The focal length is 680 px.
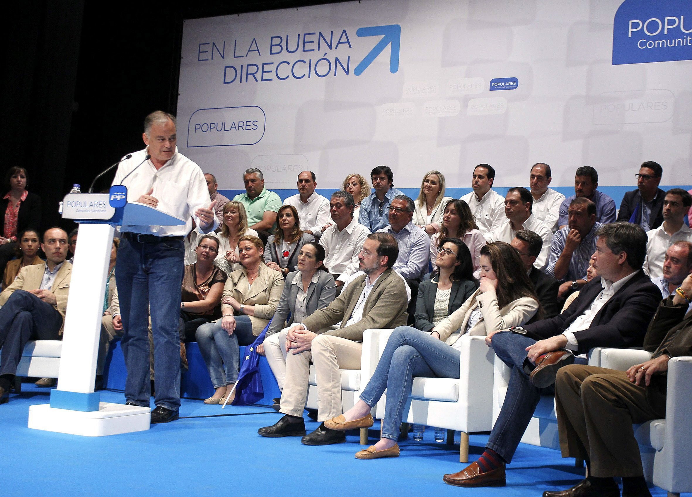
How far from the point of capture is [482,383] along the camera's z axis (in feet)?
10.4

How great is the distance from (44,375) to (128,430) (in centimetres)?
160

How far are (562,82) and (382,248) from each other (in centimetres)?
335

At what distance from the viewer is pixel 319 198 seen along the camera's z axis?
6.64 m

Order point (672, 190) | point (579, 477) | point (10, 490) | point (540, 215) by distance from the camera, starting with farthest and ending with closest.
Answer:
point (540, 215) > point (672, 190) > point (579, 477) > point (10, 490)

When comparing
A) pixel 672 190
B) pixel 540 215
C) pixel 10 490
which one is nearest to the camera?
pixel 10 490

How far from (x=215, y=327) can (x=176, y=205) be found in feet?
5.04

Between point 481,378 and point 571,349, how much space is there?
0.54 meters

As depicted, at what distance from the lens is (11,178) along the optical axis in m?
6.38

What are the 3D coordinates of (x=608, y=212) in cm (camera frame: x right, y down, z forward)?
(210, -28, 539)

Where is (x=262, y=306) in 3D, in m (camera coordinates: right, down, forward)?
(-0.61, 0.42, 4.93)

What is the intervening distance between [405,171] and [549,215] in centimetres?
179

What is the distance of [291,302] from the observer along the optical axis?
459 centimetres

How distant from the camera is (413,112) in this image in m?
6.89

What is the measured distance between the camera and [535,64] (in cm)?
638

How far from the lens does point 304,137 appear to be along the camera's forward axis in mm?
7477

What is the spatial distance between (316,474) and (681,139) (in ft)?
15.5

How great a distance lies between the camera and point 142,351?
139 inches

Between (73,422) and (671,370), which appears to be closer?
(671,370)

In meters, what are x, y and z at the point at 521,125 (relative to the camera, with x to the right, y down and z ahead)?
(1.66, -1.16, 6.40)

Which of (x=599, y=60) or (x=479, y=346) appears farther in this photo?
(x=599, y=60)

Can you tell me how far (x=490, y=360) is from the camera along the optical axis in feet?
10.5

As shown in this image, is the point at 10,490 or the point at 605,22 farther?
the point at 605,22
